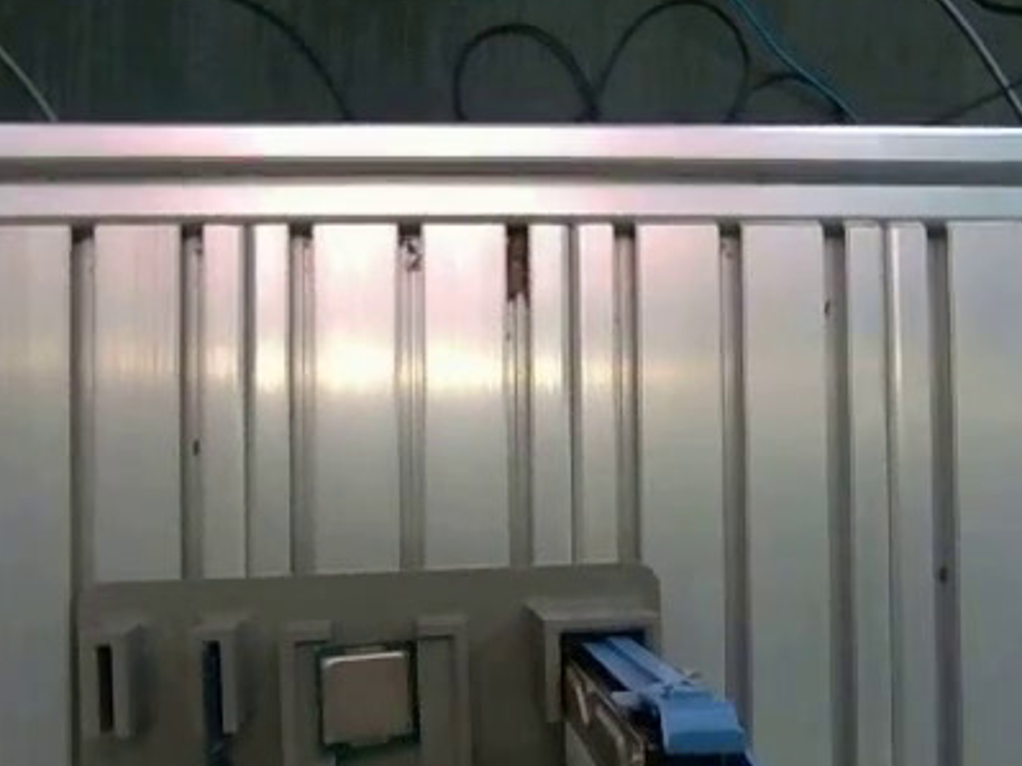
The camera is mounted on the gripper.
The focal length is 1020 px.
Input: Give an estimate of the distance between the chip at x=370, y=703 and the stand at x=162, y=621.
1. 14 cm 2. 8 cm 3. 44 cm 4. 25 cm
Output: 2.
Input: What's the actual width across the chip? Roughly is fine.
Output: 3 cm
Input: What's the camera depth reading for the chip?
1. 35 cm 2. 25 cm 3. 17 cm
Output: 1.
